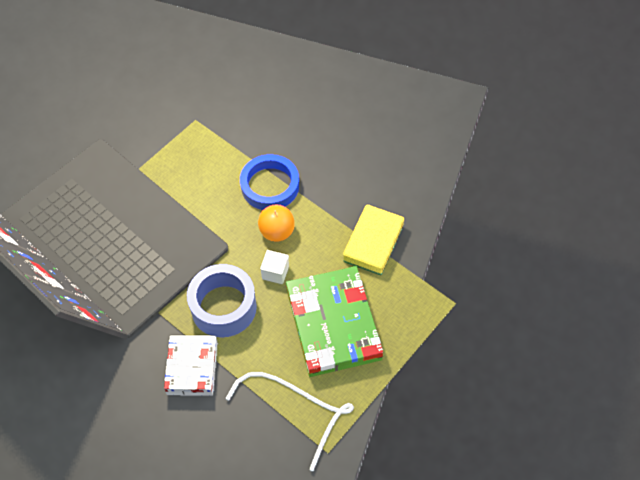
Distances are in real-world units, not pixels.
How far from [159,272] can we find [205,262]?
0.075 metres

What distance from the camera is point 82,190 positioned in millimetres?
1477

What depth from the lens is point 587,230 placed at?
7.612ft

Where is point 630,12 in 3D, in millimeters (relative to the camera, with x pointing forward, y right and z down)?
(2730, 976, -715)

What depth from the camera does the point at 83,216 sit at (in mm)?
1452

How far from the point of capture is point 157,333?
1.356m

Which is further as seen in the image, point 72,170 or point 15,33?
point 15,33

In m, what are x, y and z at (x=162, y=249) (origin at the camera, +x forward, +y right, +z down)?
(1.417, -0.257, 0.016)

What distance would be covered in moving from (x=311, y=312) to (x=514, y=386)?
0.933 meters

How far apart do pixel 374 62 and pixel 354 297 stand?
1.700 feet

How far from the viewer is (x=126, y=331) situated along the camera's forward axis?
1343 millimetres

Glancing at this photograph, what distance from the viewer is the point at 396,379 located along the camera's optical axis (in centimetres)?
210.8

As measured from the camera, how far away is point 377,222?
4.668 ft

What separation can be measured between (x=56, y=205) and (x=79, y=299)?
9.07 inches

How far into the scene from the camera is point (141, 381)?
1316mm

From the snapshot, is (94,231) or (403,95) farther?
(403,95)

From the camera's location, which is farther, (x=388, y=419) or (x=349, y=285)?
(x=388, y=419)
